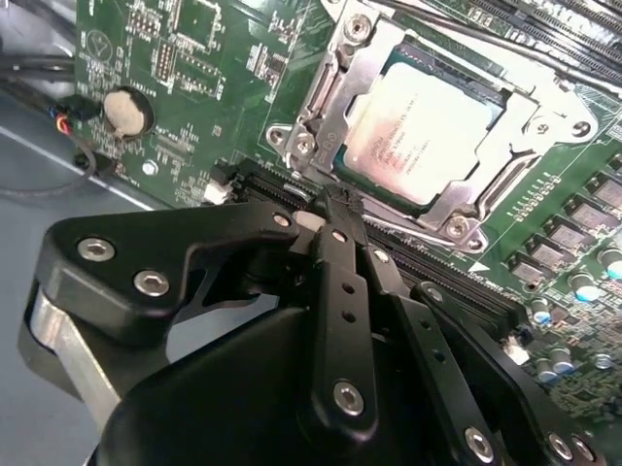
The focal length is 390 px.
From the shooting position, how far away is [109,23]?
15.5 cm

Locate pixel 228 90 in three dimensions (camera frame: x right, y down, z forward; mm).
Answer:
(-32, -57, 156)

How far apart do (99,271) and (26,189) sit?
141 millimetres

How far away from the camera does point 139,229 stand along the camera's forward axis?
8.0 centimetres

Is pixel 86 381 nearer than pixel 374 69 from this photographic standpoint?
Yes

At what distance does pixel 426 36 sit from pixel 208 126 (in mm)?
94

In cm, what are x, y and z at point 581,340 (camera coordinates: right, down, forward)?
(12.3, 4.9, 17.2)

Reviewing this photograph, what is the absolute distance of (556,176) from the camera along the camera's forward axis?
0.138 metres

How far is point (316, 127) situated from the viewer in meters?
0.149

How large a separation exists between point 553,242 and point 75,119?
8.08 inches

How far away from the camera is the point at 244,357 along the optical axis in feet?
0.227

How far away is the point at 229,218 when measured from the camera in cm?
9.8

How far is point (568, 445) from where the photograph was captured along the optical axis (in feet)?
0.258

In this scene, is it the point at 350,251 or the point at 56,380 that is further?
the point at 350,251

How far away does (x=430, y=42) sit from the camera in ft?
0.406

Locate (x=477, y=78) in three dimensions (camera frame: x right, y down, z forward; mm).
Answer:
(55, -50, 125)

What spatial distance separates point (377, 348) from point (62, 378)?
6.5cm

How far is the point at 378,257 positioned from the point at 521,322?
0.084 m

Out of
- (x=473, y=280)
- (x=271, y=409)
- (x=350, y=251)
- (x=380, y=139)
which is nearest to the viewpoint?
(x=271, y=409)

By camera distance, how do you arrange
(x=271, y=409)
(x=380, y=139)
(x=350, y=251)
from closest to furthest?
(x=271, y=409), (x=350, y=251), (x=380, y=139)

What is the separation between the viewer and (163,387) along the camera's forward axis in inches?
2.27

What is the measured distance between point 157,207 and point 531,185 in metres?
0.168

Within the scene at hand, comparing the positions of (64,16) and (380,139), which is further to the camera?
(64,16)
